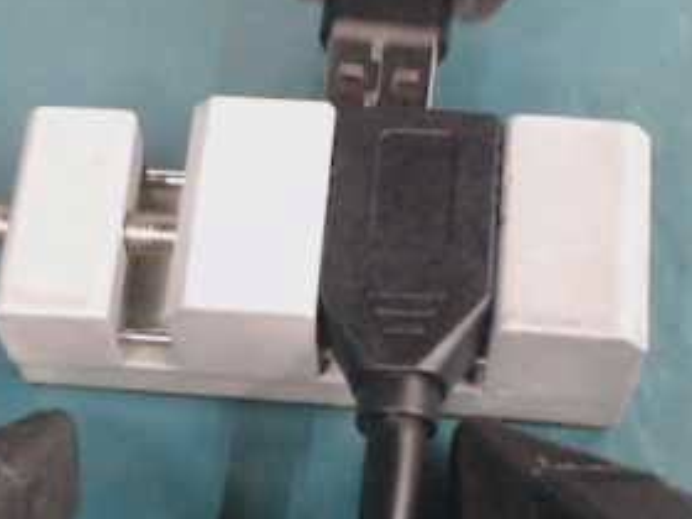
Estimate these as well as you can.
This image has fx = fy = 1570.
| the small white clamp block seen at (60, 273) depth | 164 mm |
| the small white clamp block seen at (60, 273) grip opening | 12 mm |
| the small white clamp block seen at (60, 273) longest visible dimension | 28 mm |
